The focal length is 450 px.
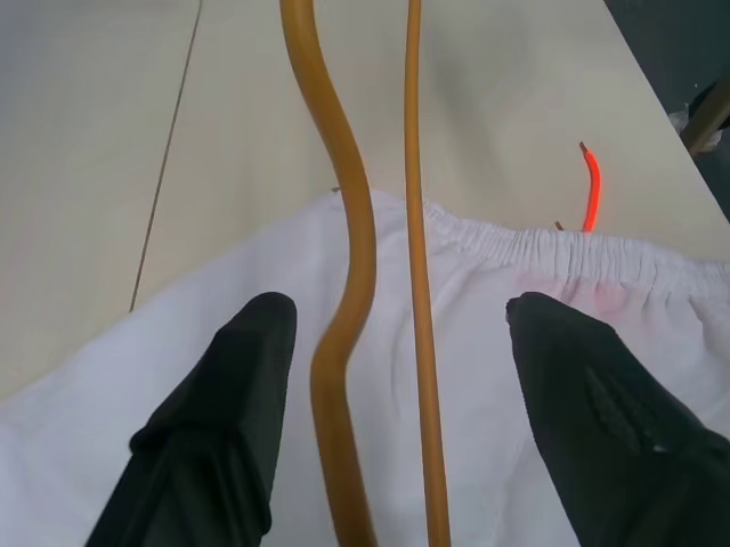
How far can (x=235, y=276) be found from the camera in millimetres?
268

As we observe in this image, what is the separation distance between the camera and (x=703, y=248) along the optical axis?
276 millimetres

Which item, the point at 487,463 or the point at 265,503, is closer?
the point at 265,503

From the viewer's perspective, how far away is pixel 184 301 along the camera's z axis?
10.16 inches

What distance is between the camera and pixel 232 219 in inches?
11.96

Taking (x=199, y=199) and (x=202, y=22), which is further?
(x=202, y=22)

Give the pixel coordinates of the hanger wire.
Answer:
(339, 341)

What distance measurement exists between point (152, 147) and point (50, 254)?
4.28 inches

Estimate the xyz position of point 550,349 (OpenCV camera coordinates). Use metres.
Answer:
(0.033, 0.013, 0.080)

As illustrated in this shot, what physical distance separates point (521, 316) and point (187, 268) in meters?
0.241

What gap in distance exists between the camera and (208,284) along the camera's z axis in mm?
265

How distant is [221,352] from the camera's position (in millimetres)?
74

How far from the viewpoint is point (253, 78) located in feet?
1.256

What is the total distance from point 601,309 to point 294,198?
0.205 m

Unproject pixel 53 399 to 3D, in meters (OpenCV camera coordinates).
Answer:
(-0.172, 0.068, 0.244)

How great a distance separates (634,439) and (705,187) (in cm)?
32.2

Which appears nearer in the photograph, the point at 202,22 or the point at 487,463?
the point at 487,463

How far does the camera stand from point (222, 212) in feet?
1.011
